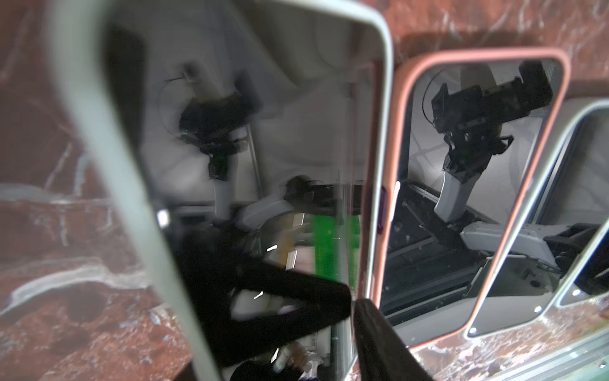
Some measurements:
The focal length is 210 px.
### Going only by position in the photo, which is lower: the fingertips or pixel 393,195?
the fingertips

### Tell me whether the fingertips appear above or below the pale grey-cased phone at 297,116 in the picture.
below

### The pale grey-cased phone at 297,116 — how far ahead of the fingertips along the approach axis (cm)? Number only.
1.4

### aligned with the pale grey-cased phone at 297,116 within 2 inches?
no

